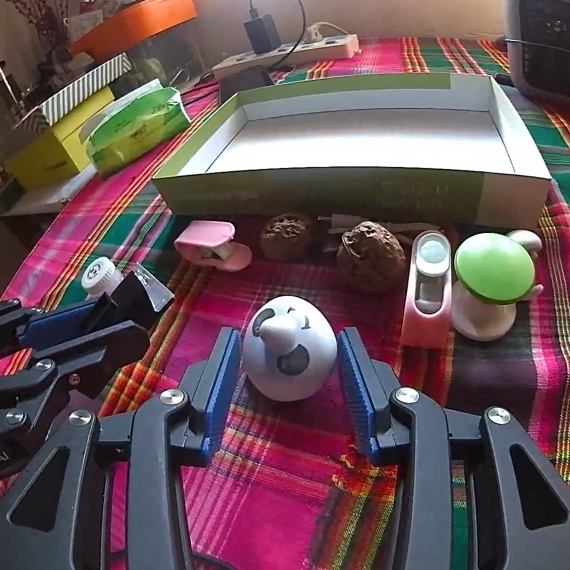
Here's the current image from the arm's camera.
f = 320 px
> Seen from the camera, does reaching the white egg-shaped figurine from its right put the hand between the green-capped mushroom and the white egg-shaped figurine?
yes
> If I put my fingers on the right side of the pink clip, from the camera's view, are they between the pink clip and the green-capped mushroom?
yes
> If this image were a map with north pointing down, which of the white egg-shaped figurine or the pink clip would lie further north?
the white egg-shaped figurine
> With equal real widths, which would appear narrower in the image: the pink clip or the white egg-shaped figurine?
the pink clip
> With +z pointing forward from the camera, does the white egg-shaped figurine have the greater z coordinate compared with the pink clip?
no
